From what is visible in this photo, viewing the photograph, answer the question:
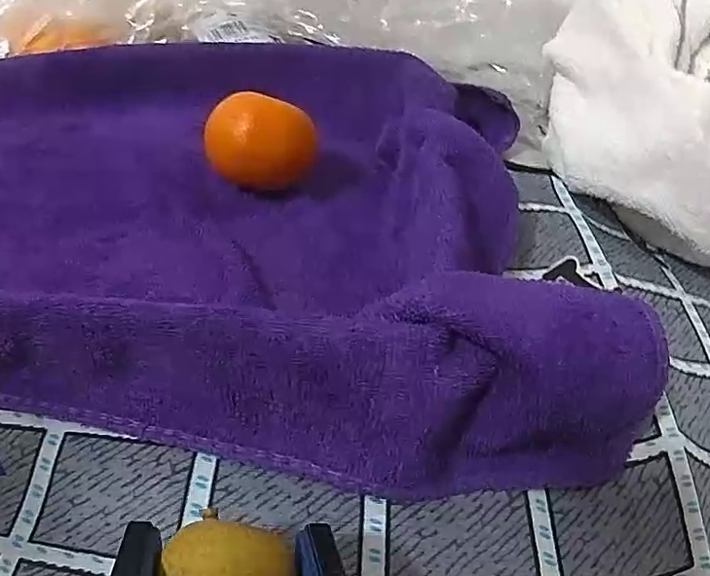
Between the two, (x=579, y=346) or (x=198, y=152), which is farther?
(x=198, y=152)

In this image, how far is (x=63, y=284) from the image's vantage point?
0.603 ft

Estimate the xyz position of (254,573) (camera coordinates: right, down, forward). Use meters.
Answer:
(-0.016, 0.049, 0.094)

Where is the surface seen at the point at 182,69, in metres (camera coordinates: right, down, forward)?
(-0.082, -0.115, 0.286)

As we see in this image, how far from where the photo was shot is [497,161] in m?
0.208

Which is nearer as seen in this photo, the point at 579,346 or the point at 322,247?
the point at 579,346

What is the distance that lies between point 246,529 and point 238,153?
146 mm

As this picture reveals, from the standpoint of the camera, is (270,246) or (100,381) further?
(270,246)

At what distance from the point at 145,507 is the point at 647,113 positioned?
22.8 cm

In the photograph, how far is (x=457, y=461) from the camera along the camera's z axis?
13.7 centimetres

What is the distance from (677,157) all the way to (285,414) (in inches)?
7.10

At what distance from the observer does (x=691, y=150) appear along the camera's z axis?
0.204 meters

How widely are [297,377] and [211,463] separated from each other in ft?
0.112

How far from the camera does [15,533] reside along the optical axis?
0.119 metres

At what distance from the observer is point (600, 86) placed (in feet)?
0.807

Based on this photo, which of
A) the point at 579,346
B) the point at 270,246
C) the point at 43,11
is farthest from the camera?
the point at 43,11

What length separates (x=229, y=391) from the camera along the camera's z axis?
0.135m

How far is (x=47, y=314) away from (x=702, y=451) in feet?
0.600

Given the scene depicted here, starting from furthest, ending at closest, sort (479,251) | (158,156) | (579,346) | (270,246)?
(158,156), (270,246), (479,251), (579,346)

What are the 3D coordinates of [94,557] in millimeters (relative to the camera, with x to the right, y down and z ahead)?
(-58, 61, 118)

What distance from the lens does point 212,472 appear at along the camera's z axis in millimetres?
139

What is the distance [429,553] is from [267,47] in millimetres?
247

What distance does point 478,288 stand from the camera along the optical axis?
13.6cm
